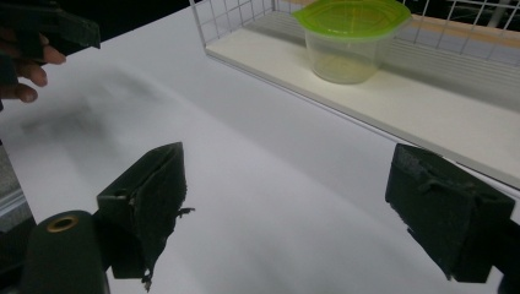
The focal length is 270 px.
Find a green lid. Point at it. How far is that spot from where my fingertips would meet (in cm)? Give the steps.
Where the fingertips would meet: pixel (280, 162), depth ≈ 11.2 cm
Green lid: pixel (340, 18), depth ≈ 27.0 cm
Ahead = object depth - fingertip depth = 27.0 - 11.2 = 15.8 cm
Right of the fingertips ≈ 7.3 cm
Down from the fingertips ≈ -13.7 cm
Total distance = √(ahead² + right² + down²) = √(15.8² + 7.3² + (-13.7)²) = 22.1 cm
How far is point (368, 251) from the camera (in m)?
0.18
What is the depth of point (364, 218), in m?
0.20
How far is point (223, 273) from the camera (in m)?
0.18
